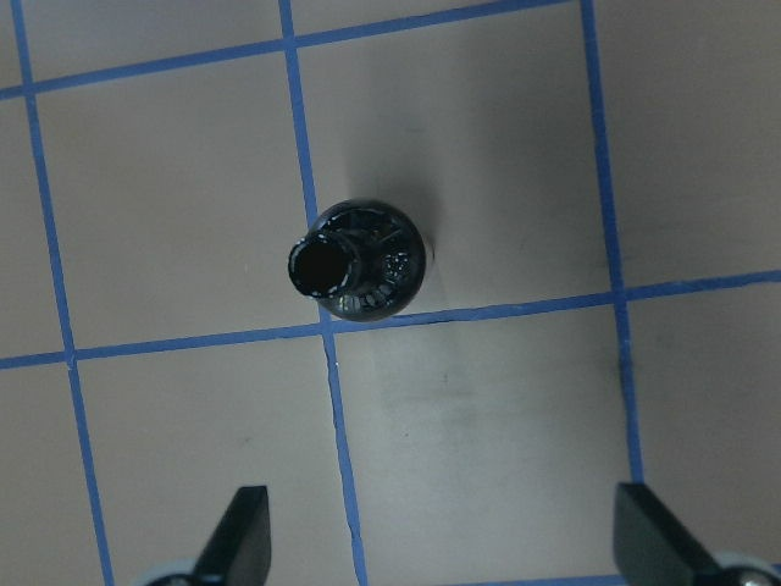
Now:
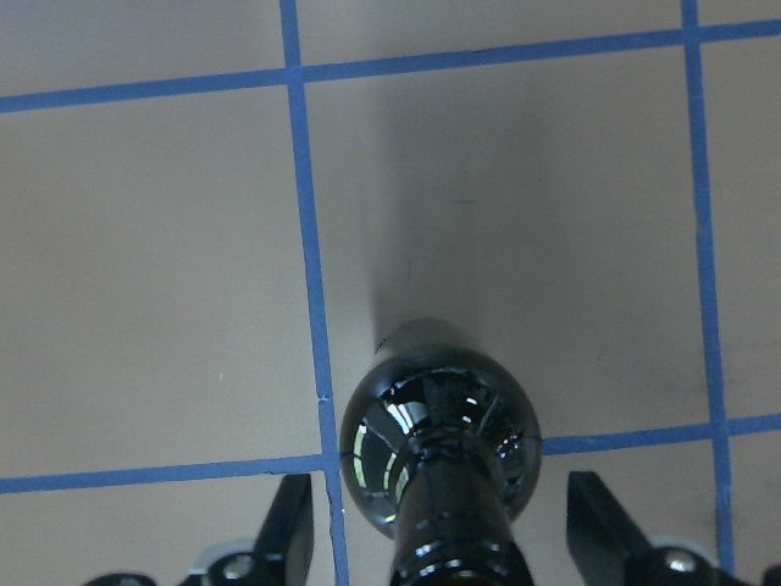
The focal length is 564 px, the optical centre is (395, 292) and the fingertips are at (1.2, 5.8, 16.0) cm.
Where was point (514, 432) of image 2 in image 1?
[405, 251]
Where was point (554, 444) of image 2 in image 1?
[491, 311]
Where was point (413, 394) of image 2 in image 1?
[343, 225]
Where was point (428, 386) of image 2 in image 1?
[354, 217]
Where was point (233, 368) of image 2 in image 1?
[255, 261]
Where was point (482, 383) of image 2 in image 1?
[392, 222]
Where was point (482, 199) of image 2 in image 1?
[430, 127]
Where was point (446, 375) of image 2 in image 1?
[367, 212]
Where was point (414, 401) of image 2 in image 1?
[342, 227]
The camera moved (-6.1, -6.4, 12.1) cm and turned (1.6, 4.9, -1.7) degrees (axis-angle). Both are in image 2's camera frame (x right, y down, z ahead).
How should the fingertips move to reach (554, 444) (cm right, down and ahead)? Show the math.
Same point in image 1: (491, 311)
Lens distortion: small
Without the rotation = (491, 311) rotated by (-1.6, -4.9, 1.7) degrees = (441, 329)
Parallax in y = 329 - 444 = -115 px
Pixels from centre = 329 - 292 = 37 px
Depth = (focal length * move down - pixels from centre * move ahead) / parallax = (564 * (-6.4) - 37 * 12.1) / (-115) = (-3609.6 - 447.7) / (-115) = -4057.3 / (-115) = 35.3 cm
Right of the camera = (x - centre x) * depth / focal length = (554 - 395) * 35.3 / 564 = 10.0 cm
Down from the camera = (y - centre y) * depth / focal length = (444 - 292) * 35.3 / 564 = 9.5 cm
From the fingertips = (right, down, depth) - fingertips = (10.0, 9.5, 35.3) - (1.2, 5.8, 16.0) = (8.8, 3.7, 19.3) cm
Between the fingers? no
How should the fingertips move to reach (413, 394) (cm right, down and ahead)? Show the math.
Same point in image 1: (343, 225)
Lens distortion: small
Without the rotation = (343, 225) rotated by (-1.6, -4.9, 1.7) degrees = (296, 238)
Parallax in y = 238 - 394 = -156 px
Pixels from centre = 238 - 292 = -54 px
Depth = (focal length * move down - pixels from centre * move ahead) / parallax = (564 * (-6.4) - (-54) * 12.1) / (-156) = (-3609.6 - (-653.4)) / (-156) = -2956.2 / (-156) = 18.9 cm
Right of the camera = (x - centre x) * depth / focal length = (413 - 395) * 18.9 / 564 = 0.6 cm
Down from the camera = (y - centre y) * depth / focal length = (394 - 292) * 18.9 / 564 = 3.4 cm
From the fingertips = (right, down, depth) - fingertips = (0.6, 3.4, 18.9) - (1.2, 5.8, 16.0) = (-0.6, -2.4, 2.9) cm
Between the fingers? no
